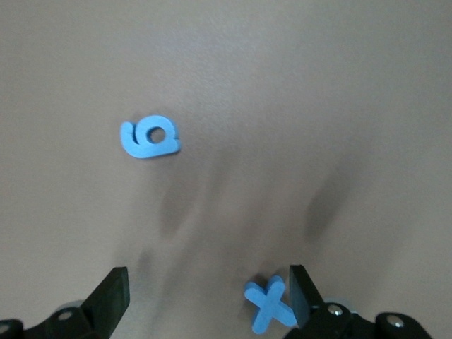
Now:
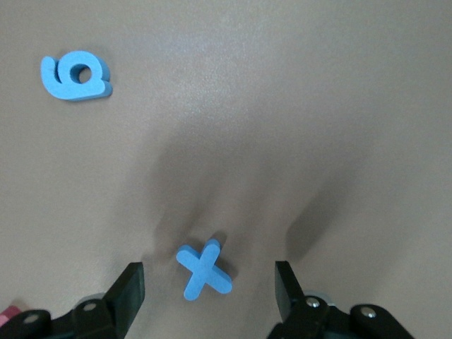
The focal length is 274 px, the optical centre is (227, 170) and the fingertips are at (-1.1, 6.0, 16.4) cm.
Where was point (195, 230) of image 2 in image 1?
[260, 268]
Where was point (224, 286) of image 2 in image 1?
[290, 319]
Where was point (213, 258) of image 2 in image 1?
[279, 294]
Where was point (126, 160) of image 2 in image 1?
[196, 207]
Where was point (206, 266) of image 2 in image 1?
[273, 301]
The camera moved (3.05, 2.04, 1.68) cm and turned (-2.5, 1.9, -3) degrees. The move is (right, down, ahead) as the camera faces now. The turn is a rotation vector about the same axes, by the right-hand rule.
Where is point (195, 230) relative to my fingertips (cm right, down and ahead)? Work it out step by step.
In image 1: (260, 268)
Lens distortion: small
Without the rotation = (260, 268) rotated by (2.5, -1.9, 3) degrees = (246, 256)
Parallax in x = 246 - 195 = 51 px
Pixels from centre = 246 - 227 = 19 px
Depth = (focal length · move right - pixels from centre · move ahead) / parallax = (274 · 3.05 - 19 · 1.68) / 51 = (835.7 - 31.92) / 51 = 803.78 / 51 = 15.8 cm
Right of the camera = (x - centre x) · depth / focal length = (195 - 227) · 15.8 / 274 = -1.8 cm
Down from the camera = (y - centre y) · depth / focal length = (230 - 170) · 15.8 / 274 = 3.5 cm
From the fingertips = (right, down, depth) - fingertips = (-1.8, 3.5, 15.8) - (-1.1, 6.0, 16.4) = (-0.7, -2.5, -0.6) cm
If I closed now, would that point be between the fingertips? no
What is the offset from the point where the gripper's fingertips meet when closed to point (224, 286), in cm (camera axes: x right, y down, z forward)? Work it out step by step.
In image 1: (290, 319)
Lens distortion: small
Without the rotation = (290, 319) rotated by (2.5, -1.9, 3) degrees = (272, 306)
Parallax in x = 272 - 224 = 48 px
Pixels from centre = 272 - 227 = 45 px
Depth = (focal length · move right - pixels from centre · move ahead) / parallax = (274 · 3.05 - 45 · 1.68) / 48 = (835.7 - 75.6) / 48 = 760.1 / 48 = 15.8 cm
Right of the camera = (x - centre x) · depth / focal length = (224 - 227) · 15.8 / 274 = -0.2 cm
Down from the camera = (y - centre y) · depth / focal length = (286 - 170) · 15.8 / 274 = 6.7 cm
From the fingertips = (right, down, depth) - fingertips = (-0.2, 6.7, 15.8) - (-1.1, 6.0, 16.4) = (0.9, 0.7, -0.6) cm
If I closed now, would that point be between the fingertips? yes
